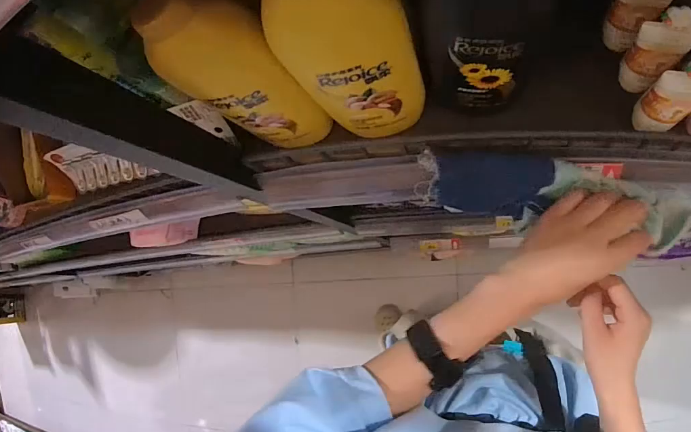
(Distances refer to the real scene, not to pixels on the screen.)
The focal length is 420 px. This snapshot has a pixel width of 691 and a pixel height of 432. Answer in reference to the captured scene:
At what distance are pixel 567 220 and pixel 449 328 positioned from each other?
133 mm

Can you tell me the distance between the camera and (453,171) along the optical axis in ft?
1.10

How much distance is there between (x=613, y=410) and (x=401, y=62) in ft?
1.08

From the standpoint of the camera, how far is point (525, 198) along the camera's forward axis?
12.76 inches

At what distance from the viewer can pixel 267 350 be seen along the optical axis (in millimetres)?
1518

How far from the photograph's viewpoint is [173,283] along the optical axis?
158.5 cm

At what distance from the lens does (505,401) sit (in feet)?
1.26

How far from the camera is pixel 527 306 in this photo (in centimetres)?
31.6

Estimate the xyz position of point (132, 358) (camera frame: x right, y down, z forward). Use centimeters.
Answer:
(-104.7, 60.5, 172.1)

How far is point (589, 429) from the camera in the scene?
1.091ft

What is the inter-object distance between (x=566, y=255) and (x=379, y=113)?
0.18m

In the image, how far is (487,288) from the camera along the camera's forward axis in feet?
1.08

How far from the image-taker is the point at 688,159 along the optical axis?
0.27m

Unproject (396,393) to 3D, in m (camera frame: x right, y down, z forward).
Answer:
(0.038, 0.147, 0.325)

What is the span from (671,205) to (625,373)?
0.16 metres

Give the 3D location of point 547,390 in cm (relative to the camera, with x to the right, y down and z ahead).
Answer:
(22.9, 20.2, 41.2)
